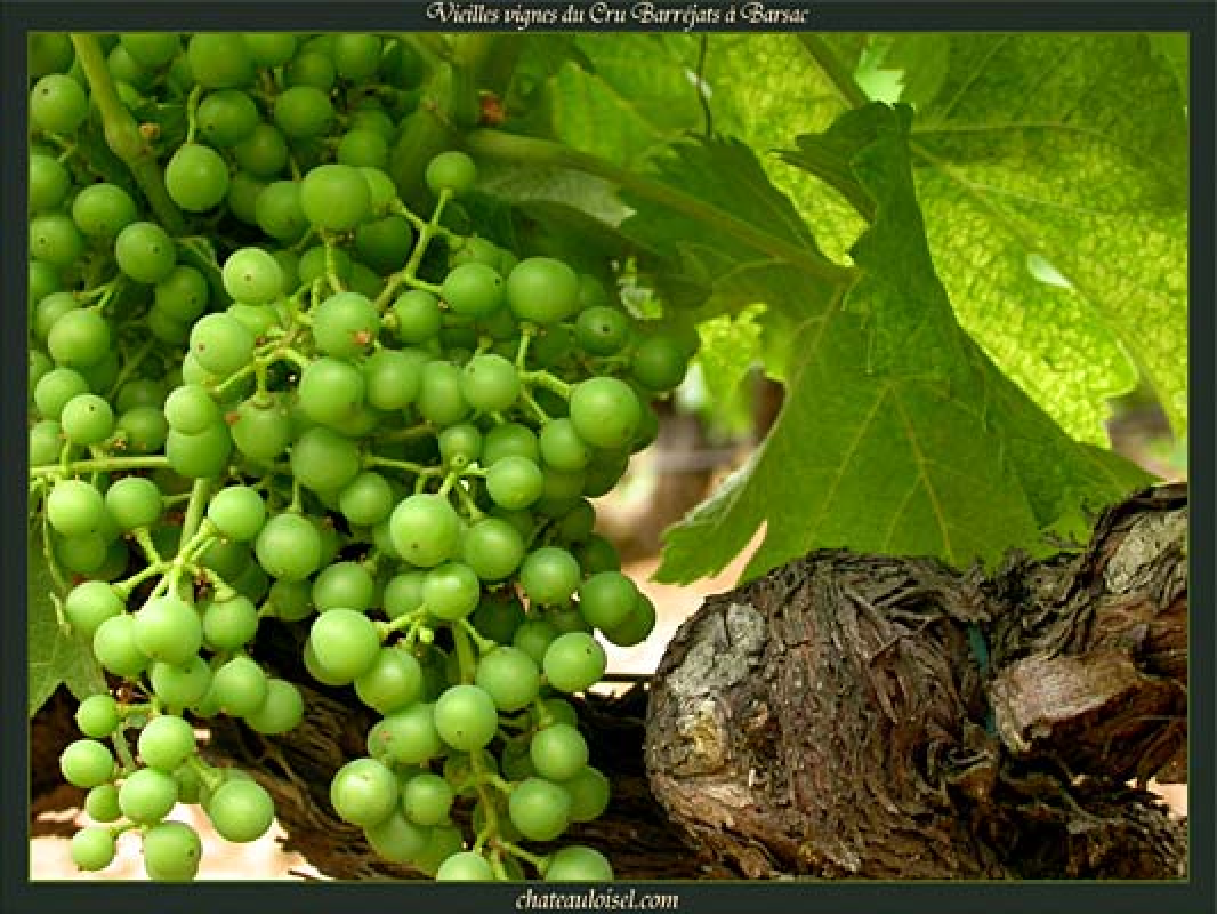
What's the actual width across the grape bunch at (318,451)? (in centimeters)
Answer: 11 cm
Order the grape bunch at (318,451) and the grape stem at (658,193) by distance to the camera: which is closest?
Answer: The grape bunch
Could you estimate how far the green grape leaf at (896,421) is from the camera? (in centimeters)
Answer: 54 cm
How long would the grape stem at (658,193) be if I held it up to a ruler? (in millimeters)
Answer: 76 mm
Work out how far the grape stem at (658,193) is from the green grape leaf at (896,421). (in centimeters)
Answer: 8 cm
